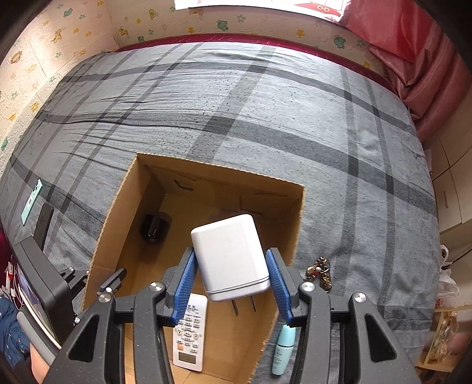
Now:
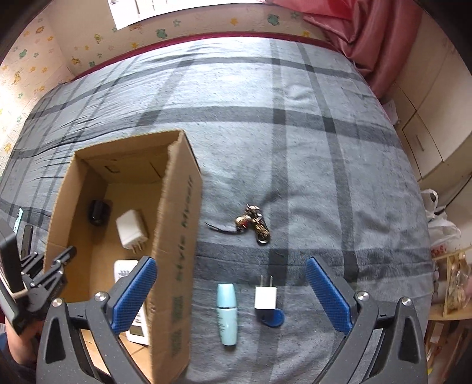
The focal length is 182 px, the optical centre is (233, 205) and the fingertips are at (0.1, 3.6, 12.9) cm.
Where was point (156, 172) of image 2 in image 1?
[240, 204]
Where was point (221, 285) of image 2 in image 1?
[286, 327]
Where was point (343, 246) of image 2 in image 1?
[378, 301]
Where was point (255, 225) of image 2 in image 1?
[322, 276]
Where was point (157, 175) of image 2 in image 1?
[239, 207]
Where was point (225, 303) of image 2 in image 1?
[286, 342]
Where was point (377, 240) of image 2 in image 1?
[401, 298]
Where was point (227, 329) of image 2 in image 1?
[282, 363]
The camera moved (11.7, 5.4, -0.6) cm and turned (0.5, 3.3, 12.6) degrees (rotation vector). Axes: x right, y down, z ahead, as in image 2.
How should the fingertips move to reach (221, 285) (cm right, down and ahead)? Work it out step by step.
In image 1: (286, 327)
Lens distortion: too large to triangulate
Depth by eye: about 22.0 cm
Right of the camera: about -1.4 cm
Down from the camera: about 10.4 cm
Offset = (right, down, depth) - fingertips = (-1.4, 10.4, 22.0) - (0.1, 3.6, 12.9) = (-1.5, 6.8, 9.1) cm
Between the fingers? no
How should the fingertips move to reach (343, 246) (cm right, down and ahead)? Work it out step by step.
In image 1: (378, 301)
Lens distortion: too large to triangulate
Depth by eye: about 23.5 cm
Right of the camera: about 16.8 cm
Down from the camera: about 6.3 cm
Offset = (right, down, depth) - fingertips = (16.8, 6.3, 23.5) - (0.1, 3.6, 12.9) = (16.7, 2.7, 10.6) cm
Between the fingers? no
